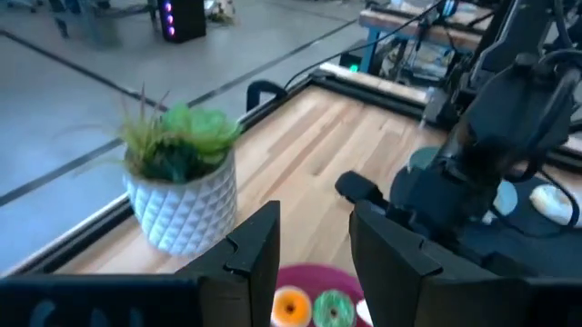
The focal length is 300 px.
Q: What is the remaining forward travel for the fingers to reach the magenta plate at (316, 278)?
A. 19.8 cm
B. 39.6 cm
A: A.
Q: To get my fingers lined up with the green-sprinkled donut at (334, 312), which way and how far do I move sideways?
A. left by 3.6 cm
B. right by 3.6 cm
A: B.
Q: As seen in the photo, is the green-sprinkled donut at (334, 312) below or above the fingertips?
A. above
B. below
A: B.
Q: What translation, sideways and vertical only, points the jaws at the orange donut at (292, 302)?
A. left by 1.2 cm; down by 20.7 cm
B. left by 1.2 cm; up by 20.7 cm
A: A.
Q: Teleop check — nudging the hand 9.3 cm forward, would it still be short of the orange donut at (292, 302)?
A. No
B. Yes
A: B.
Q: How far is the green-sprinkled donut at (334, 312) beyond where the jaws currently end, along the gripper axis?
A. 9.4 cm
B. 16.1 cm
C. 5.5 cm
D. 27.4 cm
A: B.
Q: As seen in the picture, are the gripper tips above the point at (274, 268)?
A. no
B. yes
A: B.
